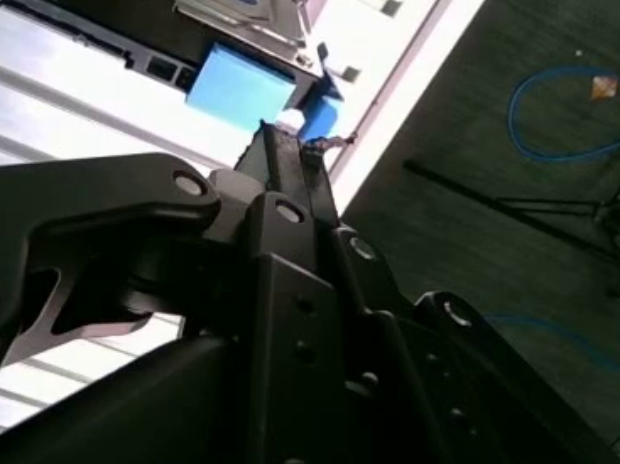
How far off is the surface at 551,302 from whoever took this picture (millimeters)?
1550
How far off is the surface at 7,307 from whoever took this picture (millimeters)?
71
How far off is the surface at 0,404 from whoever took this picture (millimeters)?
470
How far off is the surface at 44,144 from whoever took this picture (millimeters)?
360
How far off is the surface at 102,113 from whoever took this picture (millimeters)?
354
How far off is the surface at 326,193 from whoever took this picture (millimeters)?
144
